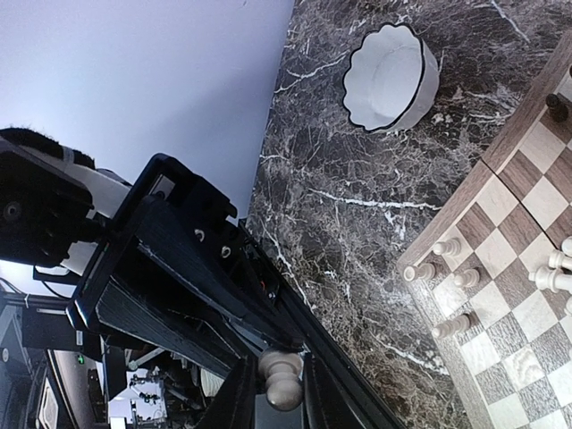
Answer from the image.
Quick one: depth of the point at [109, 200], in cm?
15 cm
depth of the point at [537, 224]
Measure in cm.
17 cm
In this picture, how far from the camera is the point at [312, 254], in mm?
504 mm
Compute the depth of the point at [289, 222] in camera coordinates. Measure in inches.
23 in
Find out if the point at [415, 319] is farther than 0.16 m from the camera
yes
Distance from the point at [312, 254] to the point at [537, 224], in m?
0.36 m
